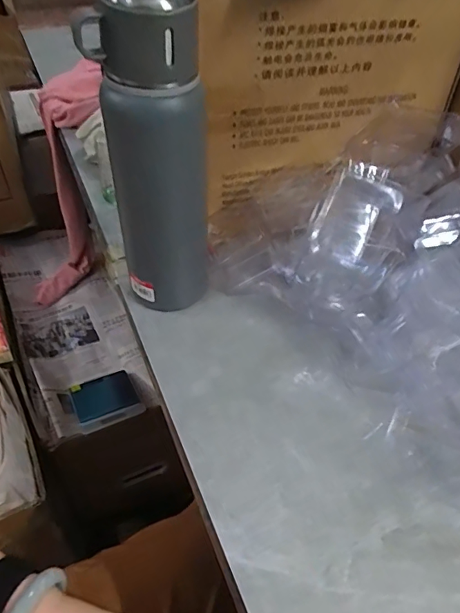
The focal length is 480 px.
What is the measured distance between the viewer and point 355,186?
49.1 centimetres

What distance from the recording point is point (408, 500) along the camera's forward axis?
0.364 m

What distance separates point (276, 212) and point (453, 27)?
245mm

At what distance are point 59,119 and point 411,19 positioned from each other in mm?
547

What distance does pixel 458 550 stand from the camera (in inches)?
13.35

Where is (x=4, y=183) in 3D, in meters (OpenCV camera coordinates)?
(-0.442, -0.238, 0.968)

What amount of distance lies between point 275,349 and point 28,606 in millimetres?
285

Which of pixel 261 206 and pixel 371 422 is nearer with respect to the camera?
pixel 371 422

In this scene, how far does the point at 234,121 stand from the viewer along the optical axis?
48.3 centimetres

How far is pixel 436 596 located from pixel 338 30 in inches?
18.63

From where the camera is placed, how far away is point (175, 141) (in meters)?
0.394

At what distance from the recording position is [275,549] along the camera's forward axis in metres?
0.337

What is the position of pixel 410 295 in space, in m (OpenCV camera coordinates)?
(0.171, -0.010, 0.450)

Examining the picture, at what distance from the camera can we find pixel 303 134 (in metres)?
0.516

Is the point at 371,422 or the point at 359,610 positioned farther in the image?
the point at 371,422

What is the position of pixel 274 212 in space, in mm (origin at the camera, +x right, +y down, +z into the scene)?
(54, -110, 574)

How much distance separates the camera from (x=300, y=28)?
0.441 meters

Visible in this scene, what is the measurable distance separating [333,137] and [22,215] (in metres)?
0.740

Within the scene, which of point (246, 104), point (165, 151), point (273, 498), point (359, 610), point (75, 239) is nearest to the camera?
point (359, 610)

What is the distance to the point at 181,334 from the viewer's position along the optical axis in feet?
1.589

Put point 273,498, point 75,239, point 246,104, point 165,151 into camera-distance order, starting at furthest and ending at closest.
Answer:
point 75,239, point 246,104, point 165,151, point 273,498

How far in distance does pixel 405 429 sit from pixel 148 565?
299mm
